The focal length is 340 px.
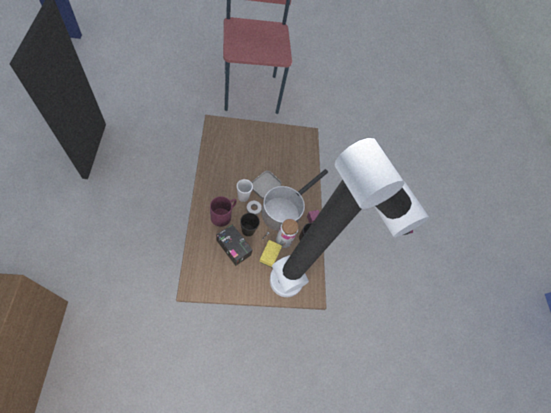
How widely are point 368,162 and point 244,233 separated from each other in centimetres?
80.8

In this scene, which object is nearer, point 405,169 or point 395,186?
point 395,186

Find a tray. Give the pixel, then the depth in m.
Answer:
(265, 184), 1.552 m

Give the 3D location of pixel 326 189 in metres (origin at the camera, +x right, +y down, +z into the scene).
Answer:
(0.349, -0.115, 2.344)

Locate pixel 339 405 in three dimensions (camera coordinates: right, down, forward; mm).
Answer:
(326, 1009, 1744)

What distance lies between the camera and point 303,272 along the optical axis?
115.4 centimetres

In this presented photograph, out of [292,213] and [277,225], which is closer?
[277,225]

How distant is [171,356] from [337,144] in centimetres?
175.9

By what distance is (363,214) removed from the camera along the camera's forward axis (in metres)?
2.295

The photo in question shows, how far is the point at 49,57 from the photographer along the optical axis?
5.183 feet

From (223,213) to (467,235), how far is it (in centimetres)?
177.3

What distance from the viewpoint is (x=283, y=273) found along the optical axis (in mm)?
1235

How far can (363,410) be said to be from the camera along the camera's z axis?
1.750m

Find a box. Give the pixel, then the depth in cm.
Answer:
(233,244), 133.0 cm

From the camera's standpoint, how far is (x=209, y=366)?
1.737 m

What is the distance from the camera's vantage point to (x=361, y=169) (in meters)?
0.680

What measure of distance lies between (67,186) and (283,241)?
4.878ft

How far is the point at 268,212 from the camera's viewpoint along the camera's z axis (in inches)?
58.55

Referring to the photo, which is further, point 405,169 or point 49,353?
point 405,169

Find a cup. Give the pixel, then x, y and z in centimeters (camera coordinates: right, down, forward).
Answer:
[249, 224], at (-10.8, 7.3, 143.9)
